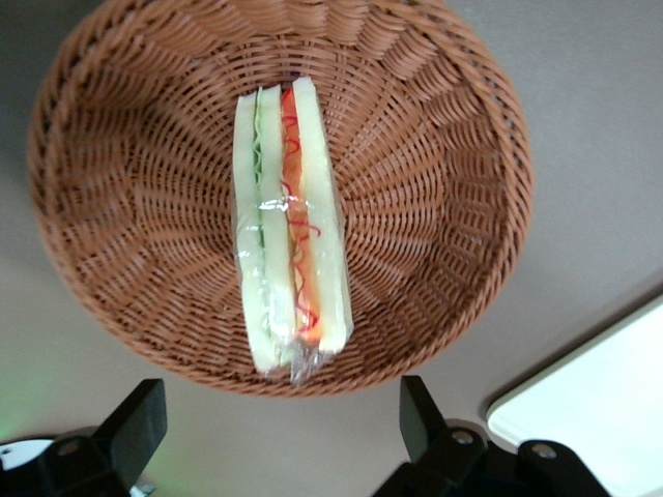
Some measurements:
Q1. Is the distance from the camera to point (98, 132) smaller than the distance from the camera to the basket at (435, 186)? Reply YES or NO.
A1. YES

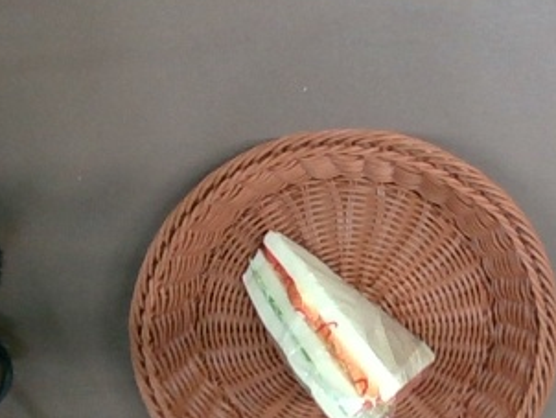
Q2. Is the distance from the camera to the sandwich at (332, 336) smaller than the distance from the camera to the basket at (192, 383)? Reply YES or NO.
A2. YES

